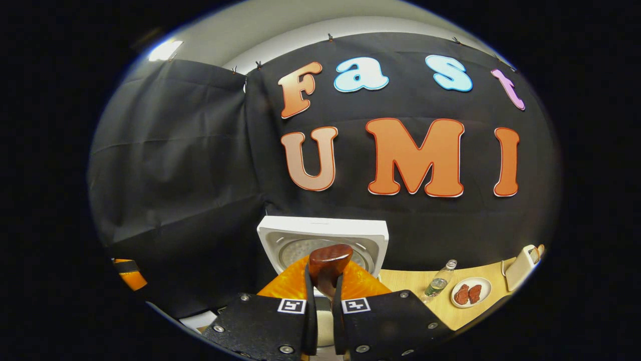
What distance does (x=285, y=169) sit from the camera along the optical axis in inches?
33.01

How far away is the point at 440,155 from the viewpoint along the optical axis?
432 millimetres

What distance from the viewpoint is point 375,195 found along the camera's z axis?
583mm

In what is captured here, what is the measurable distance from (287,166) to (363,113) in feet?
1.590

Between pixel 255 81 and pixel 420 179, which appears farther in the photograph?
pixel 255 81

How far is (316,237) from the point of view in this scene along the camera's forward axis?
24.7 cm

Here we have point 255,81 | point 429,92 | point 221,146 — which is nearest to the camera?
point 429,92

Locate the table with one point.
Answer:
[465, 313]

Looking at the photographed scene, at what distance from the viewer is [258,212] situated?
874 millimetres

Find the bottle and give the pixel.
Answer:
(438, 283)

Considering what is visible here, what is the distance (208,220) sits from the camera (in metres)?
0.583

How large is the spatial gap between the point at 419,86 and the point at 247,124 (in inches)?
37.76

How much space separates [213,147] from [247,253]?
68.3 cm

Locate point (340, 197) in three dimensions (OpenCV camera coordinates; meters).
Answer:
(0.084, 0.062, 0.670)

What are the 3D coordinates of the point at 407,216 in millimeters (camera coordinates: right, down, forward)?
(332, 138, 532)

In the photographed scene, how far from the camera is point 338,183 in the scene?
2.163ft

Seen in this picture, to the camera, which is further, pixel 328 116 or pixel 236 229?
pixel 236 229

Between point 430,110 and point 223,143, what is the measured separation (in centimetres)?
96.6

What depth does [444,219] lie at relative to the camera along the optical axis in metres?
0.459
